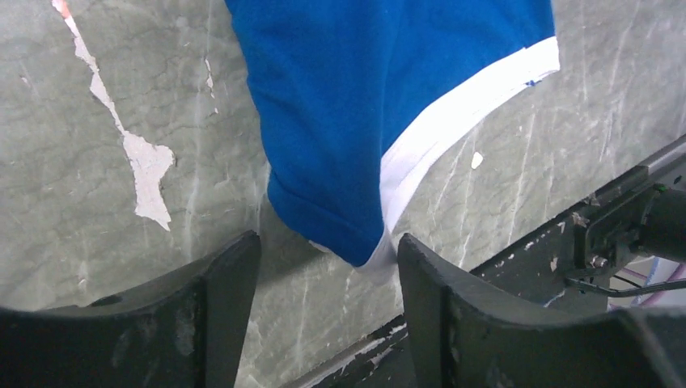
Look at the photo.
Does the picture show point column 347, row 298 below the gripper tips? yes
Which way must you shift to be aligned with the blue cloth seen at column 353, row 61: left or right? right
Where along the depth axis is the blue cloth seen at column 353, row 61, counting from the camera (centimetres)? 12.7
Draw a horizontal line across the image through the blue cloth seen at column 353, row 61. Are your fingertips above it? no
